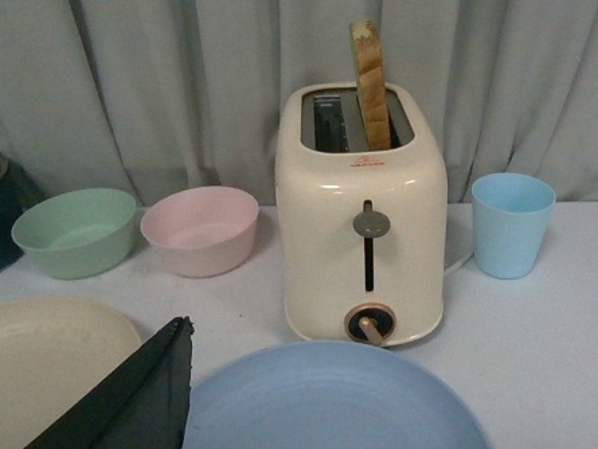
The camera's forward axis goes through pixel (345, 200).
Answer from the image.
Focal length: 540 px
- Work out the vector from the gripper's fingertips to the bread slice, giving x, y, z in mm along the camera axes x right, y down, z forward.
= (7, -150, 308)
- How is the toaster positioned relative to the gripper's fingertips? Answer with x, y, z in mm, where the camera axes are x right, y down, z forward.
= (3, -14, 256)
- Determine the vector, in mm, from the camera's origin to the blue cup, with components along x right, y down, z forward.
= (145, 40, 490)
